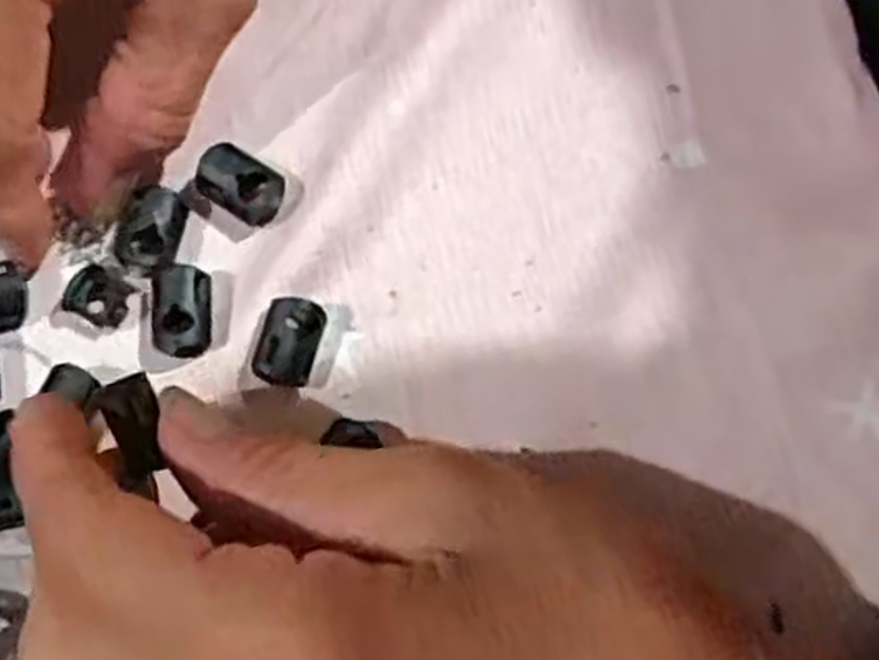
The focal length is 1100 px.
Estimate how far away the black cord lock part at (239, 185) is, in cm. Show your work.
Endpoints: (199, 159), (280, 210)
True size ~ 2.3 cm
Size in the image = sqrt((280 - 199)**2 + (210 - 159)**2) = 96 px
Depth = focal length * true size / size in the image = 1100 * 2.3 / 96 = 26.4 cm
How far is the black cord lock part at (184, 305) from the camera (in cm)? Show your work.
Endpoints: (181, 264), (181, 359)
True size ~ 2.2 cm
Size in the image = 359 - 264 = 95 px
Depth = focal length * true size / size in the image = 1100 * 2.2 / 95 = 25.5 cm
